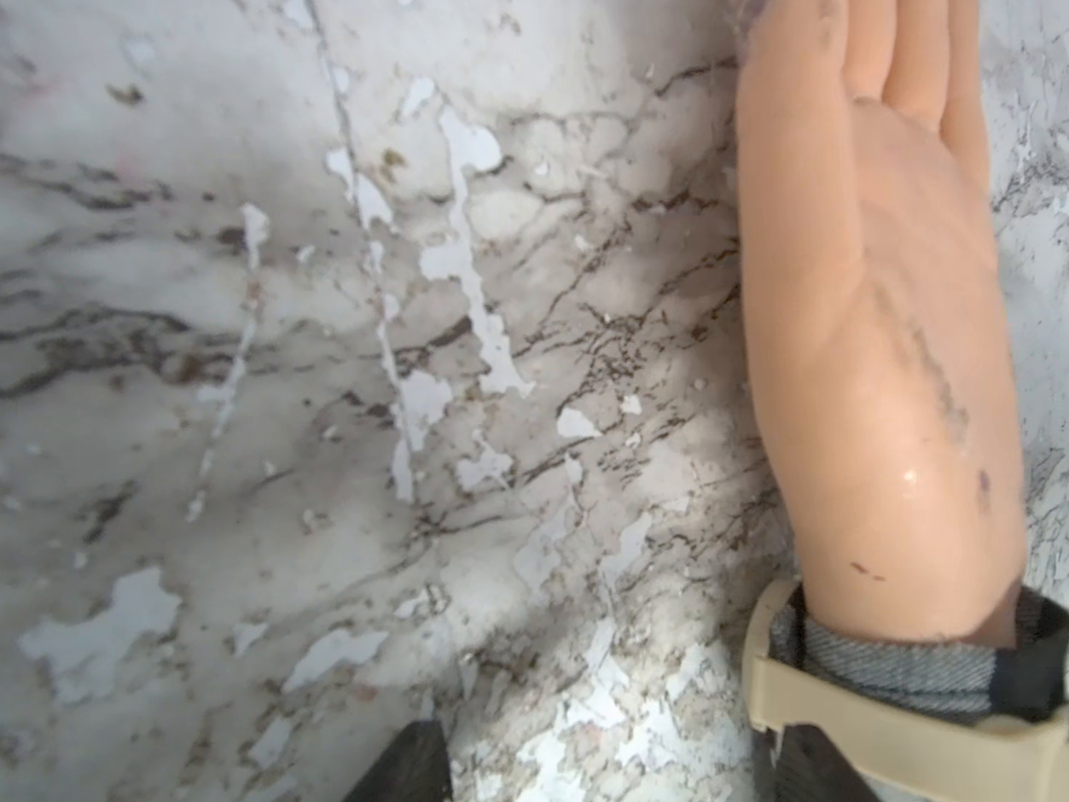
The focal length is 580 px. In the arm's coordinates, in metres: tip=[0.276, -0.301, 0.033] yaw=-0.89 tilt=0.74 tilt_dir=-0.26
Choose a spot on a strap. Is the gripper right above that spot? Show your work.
Strap: pixel (885, 716)
Spot straight below the gripper: (543, 694)
Gap right in the image ≈ 0.053 m
Gap up in the image ≈ -0.004 m
Image right, in the arm's axes = (cos(yaw), sin(yaw)) = (cos(-0.89), sin(-0.89)) = (0.629, -0.777)
Image up, in the arm's axes = (-sin(yaw), cos(yaw)) = (0.777, 0.629)
Move = gap right * image right + gap up * image up = 0.053 * (0.629, -0.777) + (-0.004) * (0.777, 0.629) = (0.030, -0.044) m
New position = tip + move = (0.276, -0.301) + (0.030, -0.044) = (0.306, -0.345) m
Distance to move = sqrt(0.030^2 + (-0.044)^2) = 0.053 m
Lined up (within 0.02 m)? 0.053 >= 0.02, so no
